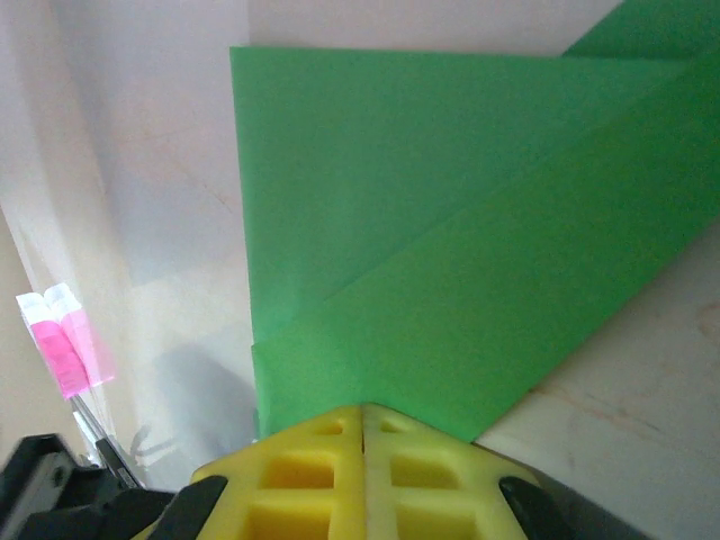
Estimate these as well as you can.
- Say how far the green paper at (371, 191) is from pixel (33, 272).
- 58.2 centimetres.
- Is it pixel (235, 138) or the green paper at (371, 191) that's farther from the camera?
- Pixel (235, 138).
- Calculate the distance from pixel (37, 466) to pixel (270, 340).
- 9.0 centimetres.
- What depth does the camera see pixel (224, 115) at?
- 10.0 centimetres.
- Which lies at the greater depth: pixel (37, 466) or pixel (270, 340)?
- Pixel (37, 466).
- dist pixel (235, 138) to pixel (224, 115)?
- 0.6 centimetres.
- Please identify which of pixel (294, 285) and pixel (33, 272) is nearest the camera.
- Pixel (294, 285).
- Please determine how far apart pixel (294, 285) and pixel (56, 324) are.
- 45.7 centimetres.
